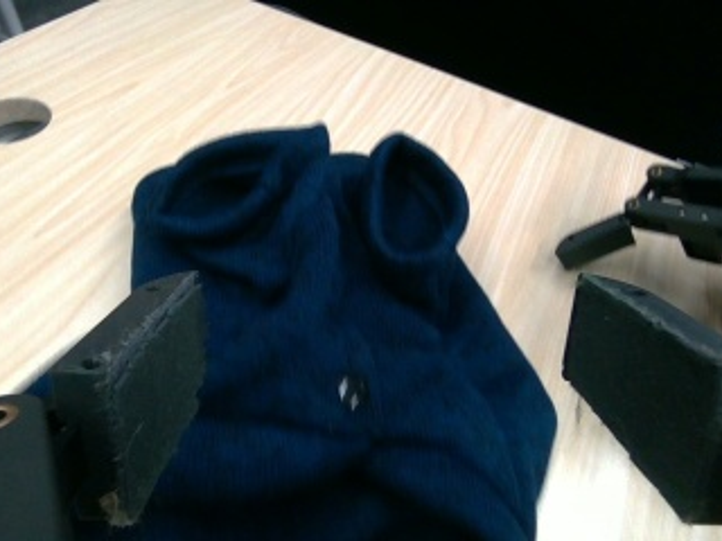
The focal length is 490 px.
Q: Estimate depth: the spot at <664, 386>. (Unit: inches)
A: 3in.
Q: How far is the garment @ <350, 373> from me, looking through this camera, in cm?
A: 20cm.
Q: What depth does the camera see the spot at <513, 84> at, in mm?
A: 1161mm.
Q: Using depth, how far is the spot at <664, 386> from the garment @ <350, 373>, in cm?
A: 14cm.
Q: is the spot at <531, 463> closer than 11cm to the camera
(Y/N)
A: N.
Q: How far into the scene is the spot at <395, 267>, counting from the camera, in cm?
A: 23cm.
